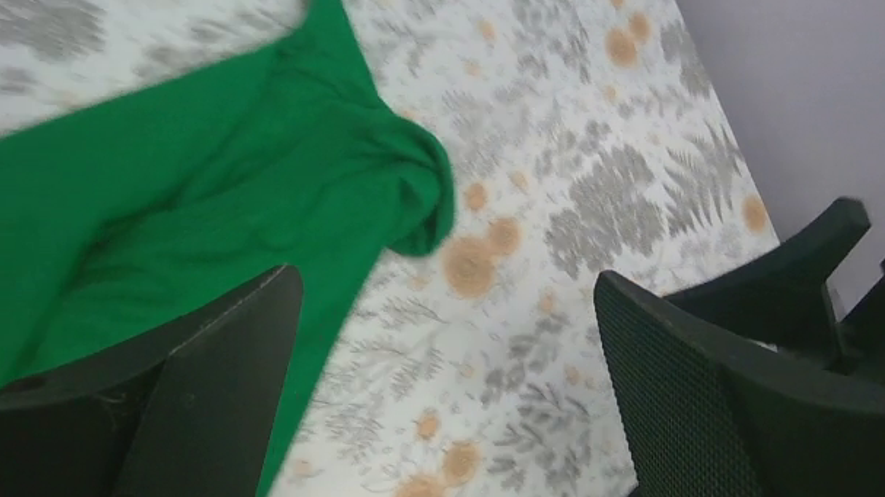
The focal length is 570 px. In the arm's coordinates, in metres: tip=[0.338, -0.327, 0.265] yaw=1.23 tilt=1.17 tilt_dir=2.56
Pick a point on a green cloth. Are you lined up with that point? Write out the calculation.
Green cloth: pixel (149, 200)
Where the gripper would land if lowered straight down: (254, 317)
Gap right in the picture ≈ -0.067 m
Gap up in the picture ≈ 0.063 m
Picture right, in the arm's axes = (cos(yaw), sin(yaw)) = (cos(1.23), sin(1.23)) = (0.334, 0.942)
Picture up, in the arm's axes = (-sin(yaw), cos(yaw)) = (-0.942, 0.334)
Move = gap right · picture right + gap up · picture up = -0.067 · (0.334, 0.942) + 0.063 · (-0.942, 0.334) = (-0.082, -0.042) m
New position = tip + move = (0.338, -0.327) + (-0.082, -0.042) = (0.256, -0.369) m
Length of the move = √((-0.082)² + (-0.042)²) = 0.092 m
Lined up (within 0.02 m)? 0.092 ≥ 0.02, so no
